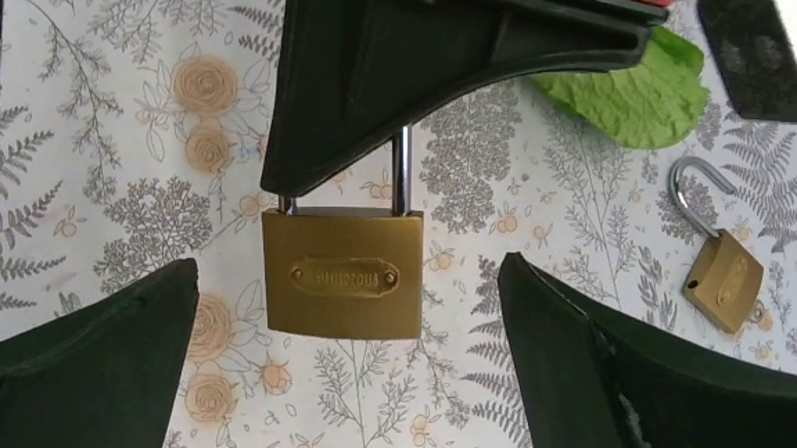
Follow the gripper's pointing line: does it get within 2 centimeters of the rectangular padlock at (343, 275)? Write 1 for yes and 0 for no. 0
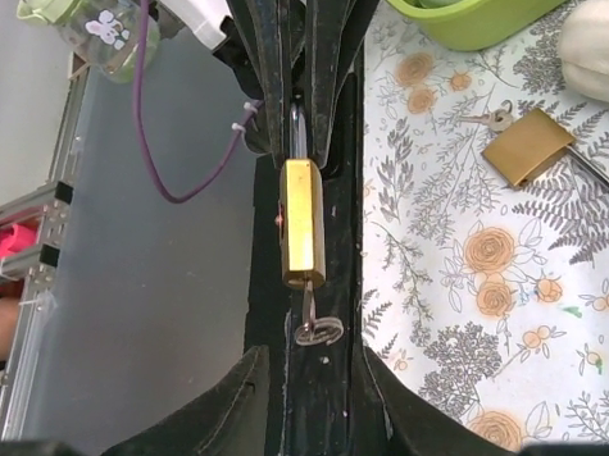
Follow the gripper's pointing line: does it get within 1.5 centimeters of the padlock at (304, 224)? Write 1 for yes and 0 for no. 0
